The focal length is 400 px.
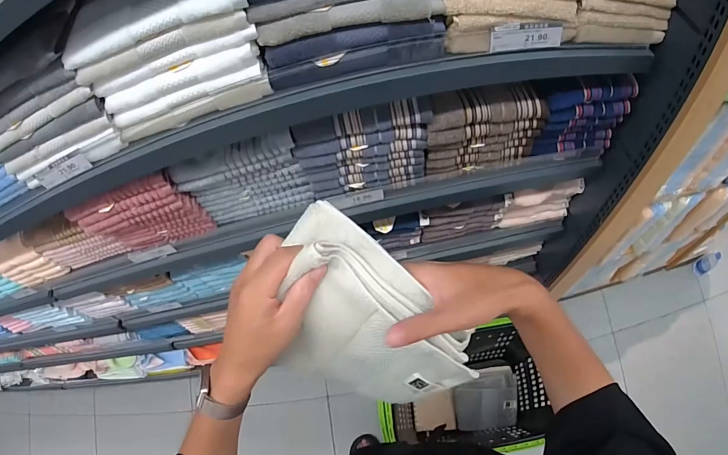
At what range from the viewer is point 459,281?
0.326 m

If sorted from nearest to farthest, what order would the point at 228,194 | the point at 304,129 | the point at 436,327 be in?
the point at 436,327 → the point at 304,129 → the point at 228,194

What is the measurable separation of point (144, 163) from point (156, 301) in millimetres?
562

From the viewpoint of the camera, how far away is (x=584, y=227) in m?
0.860

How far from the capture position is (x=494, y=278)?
0.325 meters

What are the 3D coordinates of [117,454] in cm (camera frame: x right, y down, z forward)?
(-118.1, 107.8, 143.7)

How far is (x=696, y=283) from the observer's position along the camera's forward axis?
149.8 cm

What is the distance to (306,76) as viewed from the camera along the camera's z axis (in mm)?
441

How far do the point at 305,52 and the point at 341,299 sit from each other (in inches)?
10.74

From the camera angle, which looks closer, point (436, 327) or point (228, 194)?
point (436, 327)

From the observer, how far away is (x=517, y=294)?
12.58 inches

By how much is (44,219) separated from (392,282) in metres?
0.627

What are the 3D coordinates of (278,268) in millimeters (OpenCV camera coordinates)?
(-72, 34, 331)

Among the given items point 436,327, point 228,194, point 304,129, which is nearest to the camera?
point 436,327

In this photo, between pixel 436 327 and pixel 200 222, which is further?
pixel 200 222

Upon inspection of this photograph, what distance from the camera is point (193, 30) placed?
1.152ft

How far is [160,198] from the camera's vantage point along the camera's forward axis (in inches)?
21.83

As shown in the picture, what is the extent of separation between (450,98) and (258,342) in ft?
1.321

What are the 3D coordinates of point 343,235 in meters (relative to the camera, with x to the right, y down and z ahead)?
(-0.018, 0.007, 0.350)

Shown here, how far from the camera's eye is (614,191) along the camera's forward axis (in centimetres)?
69.7

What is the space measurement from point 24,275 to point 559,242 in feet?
4.420

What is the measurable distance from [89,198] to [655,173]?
0.974 m
